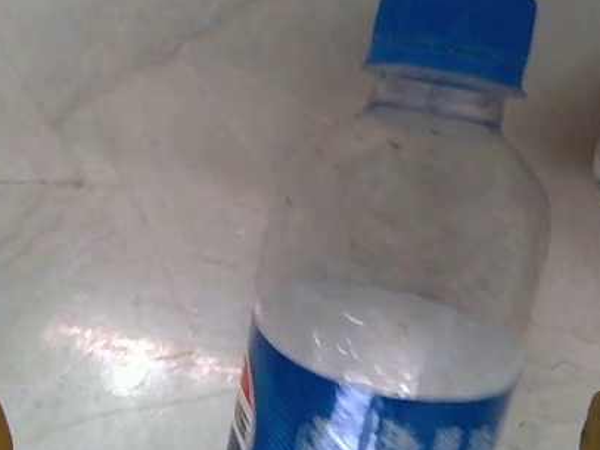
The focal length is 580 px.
To reach the blue-labelled bottle, what x, y, z offset in m should be added to the fingertip position? Axes are the camera's: x right, y down, z forward. Answer: (0.020, -0.029, 0.014)
